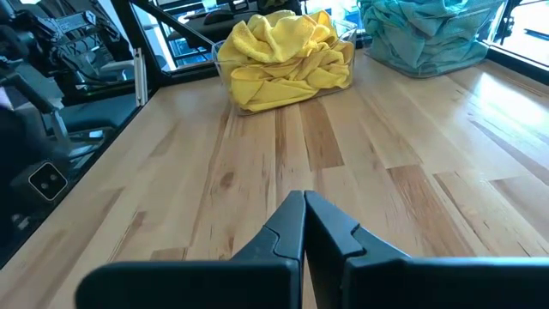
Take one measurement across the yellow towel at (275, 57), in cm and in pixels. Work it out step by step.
Physical span ≈ 21.8 cm
Edge pixels: (222, 73), (338, 40)
Span in pixels = √((338 − 222)² + (73 − 40)²) = 121 px
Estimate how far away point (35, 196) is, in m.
0.37
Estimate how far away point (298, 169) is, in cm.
35.9
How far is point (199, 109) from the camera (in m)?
0.58
